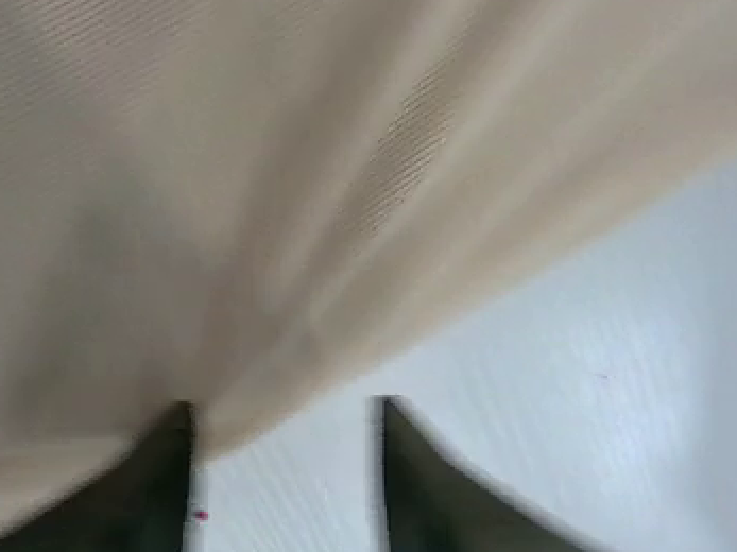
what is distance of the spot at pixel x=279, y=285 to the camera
17.7 centimeters
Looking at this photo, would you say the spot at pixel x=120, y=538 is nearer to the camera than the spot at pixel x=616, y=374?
yes
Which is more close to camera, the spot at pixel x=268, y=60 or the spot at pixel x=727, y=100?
the spot at pixel x=268, y=60
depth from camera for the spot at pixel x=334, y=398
19.6 centimeters
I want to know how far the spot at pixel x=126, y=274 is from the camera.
16.2 centimeters
